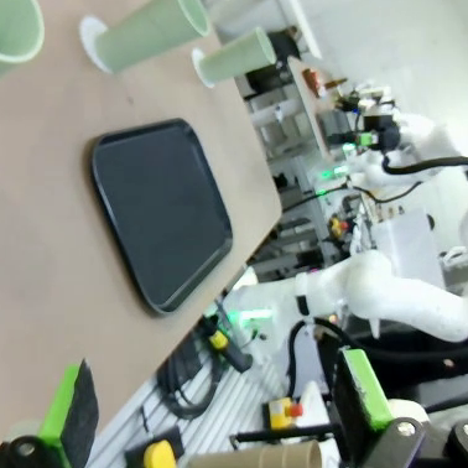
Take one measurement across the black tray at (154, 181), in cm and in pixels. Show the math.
Real span ≈ 26.1 cm
Opposite edges: (133, 128), (194, 287)
Apparent span = √((194 - 133)² + (287 - 128)²) = 170 px
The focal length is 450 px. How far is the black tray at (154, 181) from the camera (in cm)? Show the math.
Distance from the camera = focal length · real span / apparent span = 450 · 26.1 / 170 = 69.1 cm
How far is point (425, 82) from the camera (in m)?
4.263
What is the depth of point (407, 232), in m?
2.426
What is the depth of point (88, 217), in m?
0.540
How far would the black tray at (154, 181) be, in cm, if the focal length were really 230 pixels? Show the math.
Distance from the camera = focal length · real span / apparent span = 230 · 26.1 / 170 = 35.3 cm
